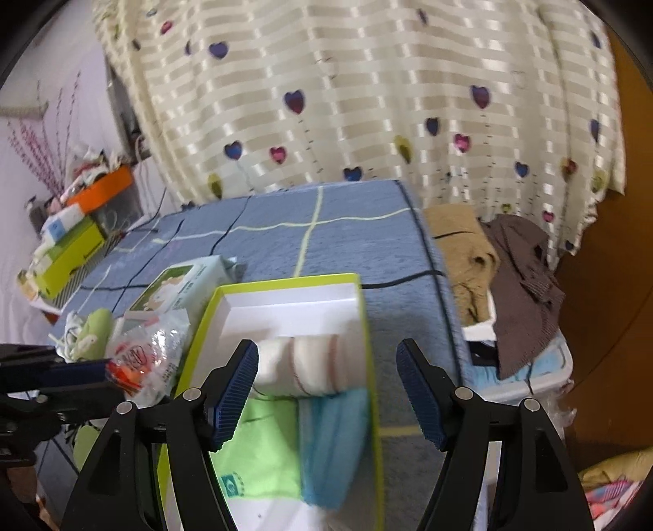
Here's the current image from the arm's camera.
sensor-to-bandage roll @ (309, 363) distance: 15.9cm
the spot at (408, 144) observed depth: 50.3cm
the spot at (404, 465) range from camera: 13.1cm
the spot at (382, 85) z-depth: 42.8cm
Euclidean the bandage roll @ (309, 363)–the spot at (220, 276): 16.4cm
